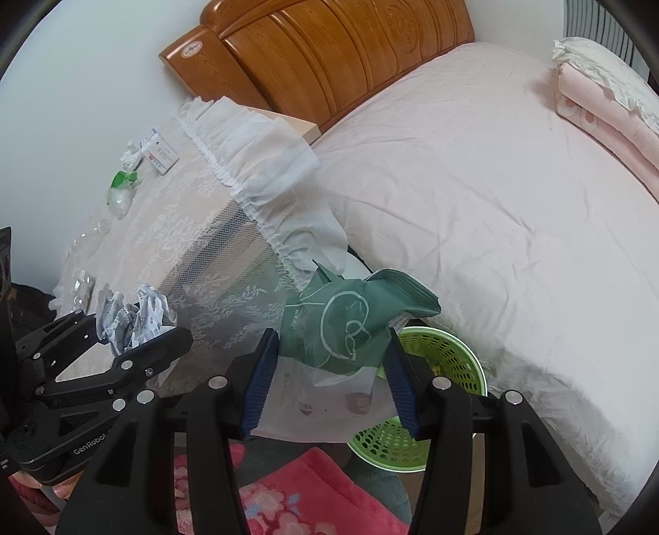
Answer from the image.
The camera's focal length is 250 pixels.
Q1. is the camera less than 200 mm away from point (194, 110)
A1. no

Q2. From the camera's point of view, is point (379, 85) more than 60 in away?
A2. no

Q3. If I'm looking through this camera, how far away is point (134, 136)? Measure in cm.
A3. Point (134, 136) sits about 48.6 cm away.

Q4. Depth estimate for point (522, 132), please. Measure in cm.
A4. About 50.9 cm from the camera.

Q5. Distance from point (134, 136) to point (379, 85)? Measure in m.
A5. Straight line: 0.814 m.

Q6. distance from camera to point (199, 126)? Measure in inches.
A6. About 14.2 in from the camera.

